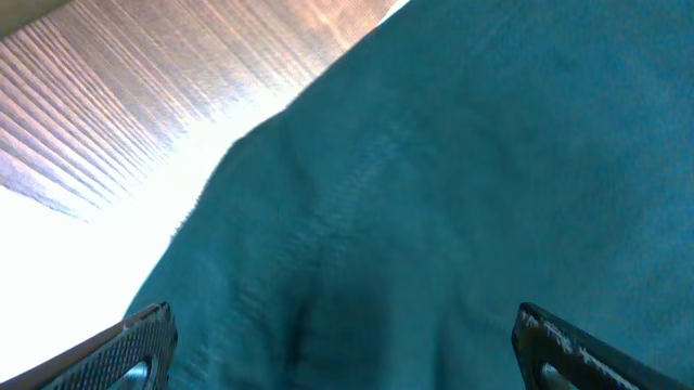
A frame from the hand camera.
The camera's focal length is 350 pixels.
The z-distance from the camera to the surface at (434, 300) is 21.0 centimeters.
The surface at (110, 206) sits 19.9 centimeters from the camera.
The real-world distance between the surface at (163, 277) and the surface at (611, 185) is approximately 26.4 centimeters.
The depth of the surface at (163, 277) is 19.6 centimeters.
